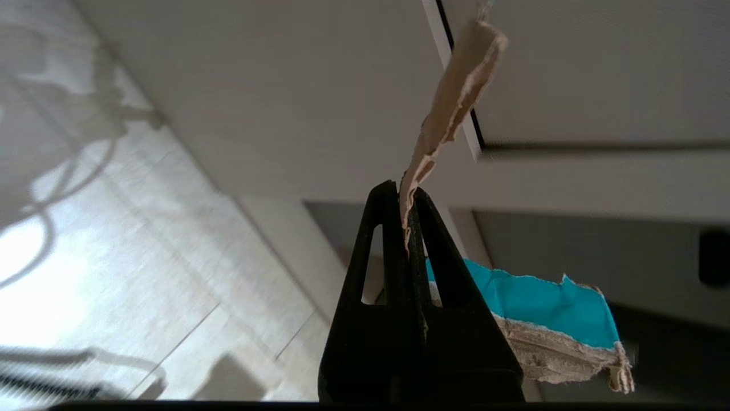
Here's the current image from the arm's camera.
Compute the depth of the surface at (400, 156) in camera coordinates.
approx. 14.1 inches
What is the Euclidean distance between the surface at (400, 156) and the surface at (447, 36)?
approx. 4.8 inches
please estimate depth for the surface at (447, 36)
approx. 10.1 inches
